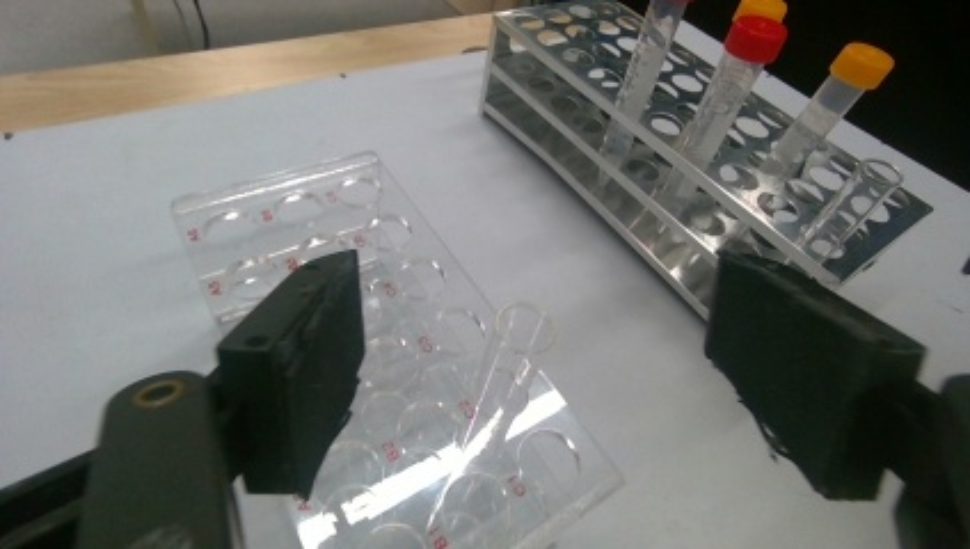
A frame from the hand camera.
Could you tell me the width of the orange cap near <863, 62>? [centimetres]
2.0
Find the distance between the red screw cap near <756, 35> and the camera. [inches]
7.6
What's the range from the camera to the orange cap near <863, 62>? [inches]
8.3
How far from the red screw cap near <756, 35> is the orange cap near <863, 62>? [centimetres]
5.9
